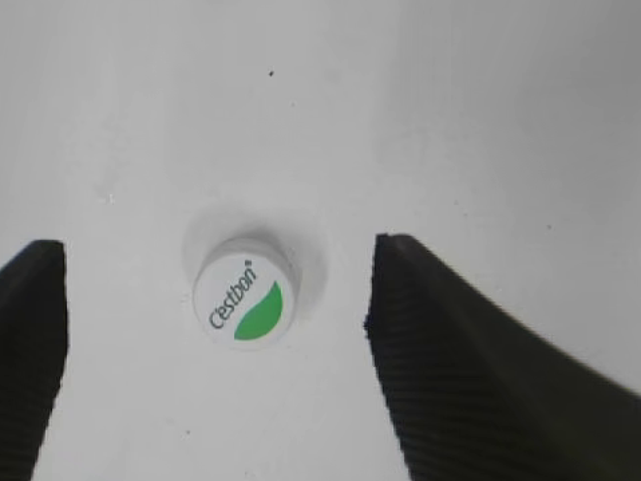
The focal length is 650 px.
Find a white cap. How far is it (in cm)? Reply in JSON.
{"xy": [245, 287], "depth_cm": 21.8}
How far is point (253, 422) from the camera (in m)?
0.236
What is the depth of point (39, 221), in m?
0.232
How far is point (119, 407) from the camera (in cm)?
24.1
